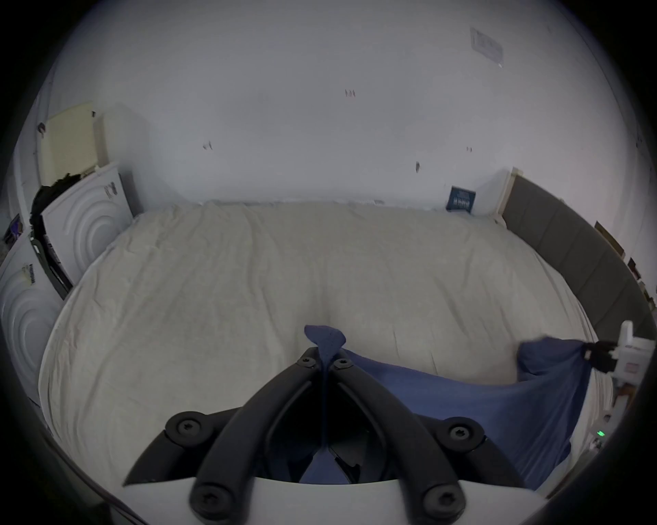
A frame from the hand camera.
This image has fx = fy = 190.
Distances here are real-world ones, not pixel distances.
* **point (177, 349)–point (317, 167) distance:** 81.5 cm
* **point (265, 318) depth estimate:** 33.9 cm
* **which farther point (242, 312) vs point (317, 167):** Point (317, 167)
